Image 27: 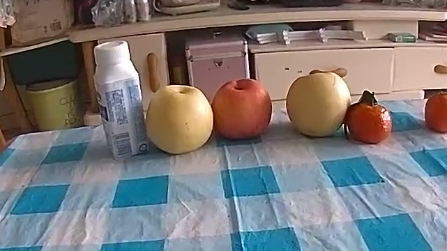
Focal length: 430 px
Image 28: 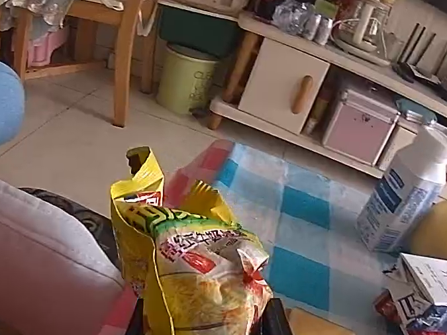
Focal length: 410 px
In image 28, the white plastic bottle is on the right.
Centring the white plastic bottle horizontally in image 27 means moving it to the right.
